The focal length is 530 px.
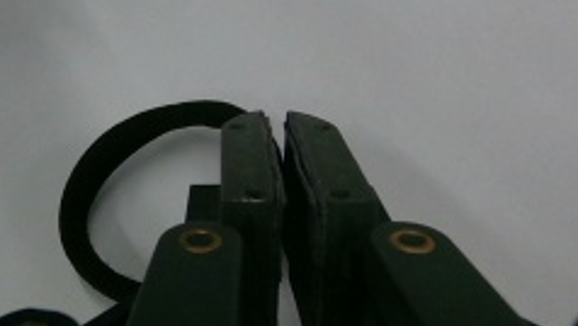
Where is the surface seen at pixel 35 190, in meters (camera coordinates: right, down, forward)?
(-0.058, 0.007, 0.117)

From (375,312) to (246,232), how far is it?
0.020 metres

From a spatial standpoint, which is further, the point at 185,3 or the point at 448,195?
the point at 185,3

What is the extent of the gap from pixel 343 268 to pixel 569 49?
90mm

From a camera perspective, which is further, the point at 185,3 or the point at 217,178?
the point at 185,3

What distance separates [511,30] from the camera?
0.133 metres

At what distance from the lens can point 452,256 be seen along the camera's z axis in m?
0.068

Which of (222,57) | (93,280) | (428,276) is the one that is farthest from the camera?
(222,57)

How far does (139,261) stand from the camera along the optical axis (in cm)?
11.1

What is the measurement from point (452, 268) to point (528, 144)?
0.219 ft

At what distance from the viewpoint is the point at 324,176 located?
3.07 inches

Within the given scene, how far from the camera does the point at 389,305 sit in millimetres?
64

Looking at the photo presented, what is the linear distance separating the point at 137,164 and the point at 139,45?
34mm

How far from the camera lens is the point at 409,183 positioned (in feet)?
0.385

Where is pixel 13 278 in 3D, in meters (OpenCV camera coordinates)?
(-0.059, 0.025, 0.109)

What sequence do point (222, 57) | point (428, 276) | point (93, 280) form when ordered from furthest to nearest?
1. point (222, 57)
2. point (93, 280)
3. point (428, 276)

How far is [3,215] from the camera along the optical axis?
0.114m

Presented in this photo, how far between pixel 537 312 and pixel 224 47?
0.088m

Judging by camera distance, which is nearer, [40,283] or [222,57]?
[40,283]

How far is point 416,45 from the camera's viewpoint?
0.131 metres

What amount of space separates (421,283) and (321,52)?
8.0 centimetres

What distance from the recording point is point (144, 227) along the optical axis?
11.3 centimetres

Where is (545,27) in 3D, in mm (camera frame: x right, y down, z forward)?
(62, -33, 133)
